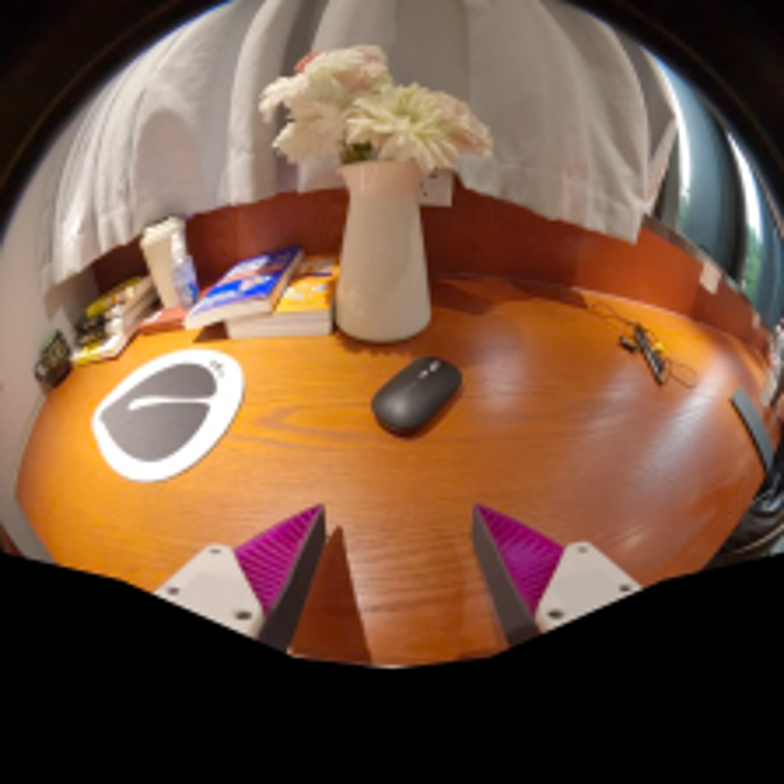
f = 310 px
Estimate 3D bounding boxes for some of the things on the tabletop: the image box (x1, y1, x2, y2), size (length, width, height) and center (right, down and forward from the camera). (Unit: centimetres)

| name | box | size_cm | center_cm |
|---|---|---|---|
| black computer mouse | [371, 357, 462, 434] | [9.4, 5.1, 2.8] | [2.5, 0.4, 29.4] |

